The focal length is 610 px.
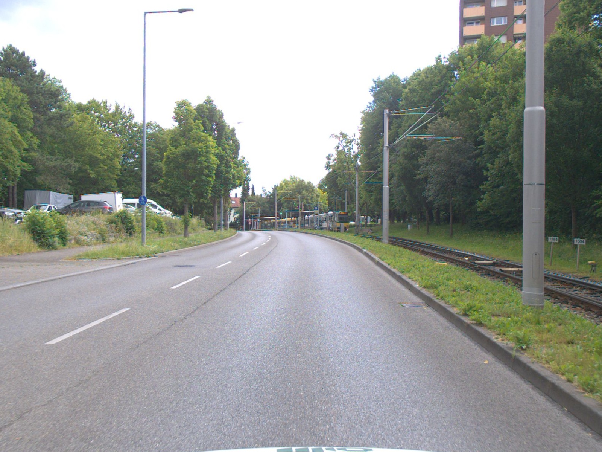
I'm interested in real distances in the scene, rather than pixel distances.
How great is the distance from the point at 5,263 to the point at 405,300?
14.7m

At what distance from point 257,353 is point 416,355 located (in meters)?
1.84

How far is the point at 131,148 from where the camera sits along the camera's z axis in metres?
78.9

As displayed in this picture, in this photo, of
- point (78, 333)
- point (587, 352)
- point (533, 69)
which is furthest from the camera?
point (533, 69)

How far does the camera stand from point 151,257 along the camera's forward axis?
2435cm

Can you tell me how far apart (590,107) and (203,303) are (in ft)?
78.0

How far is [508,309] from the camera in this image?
30.3ft

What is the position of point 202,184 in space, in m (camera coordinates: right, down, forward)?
(-5.94, -2.37, 36.43)

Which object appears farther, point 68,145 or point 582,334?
point 68,145

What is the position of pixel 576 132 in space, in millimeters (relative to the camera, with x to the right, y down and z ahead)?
(12407, -4013, 27501)

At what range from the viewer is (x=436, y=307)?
35.4 ft

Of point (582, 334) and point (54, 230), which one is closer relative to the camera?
point (582, 334)

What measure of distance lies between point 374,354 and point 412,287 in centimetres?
672

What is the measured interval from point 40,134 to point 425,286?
5659 centimetres

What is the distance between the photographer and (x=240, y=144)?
64918 millimetres

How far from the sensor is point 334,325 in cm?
891

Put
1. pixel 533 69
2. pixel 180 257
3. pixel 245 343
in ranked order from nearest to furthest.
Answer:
1. pixel 245 343
2. pixel 533 69
3. pixel 180 257

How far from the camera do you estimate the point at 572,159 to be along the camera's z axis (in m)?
27.4

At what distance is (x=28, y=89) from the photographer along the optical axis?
59.4m

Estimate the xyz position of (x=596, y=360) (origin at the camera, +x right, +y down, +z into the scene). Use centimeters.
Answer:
(278, 120, 575)

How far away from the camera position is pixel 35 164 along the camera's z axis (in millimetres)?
63514

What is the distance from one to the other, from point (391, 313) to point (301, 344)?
2.92 meters

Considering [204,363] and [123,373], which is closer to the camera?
[123,373]
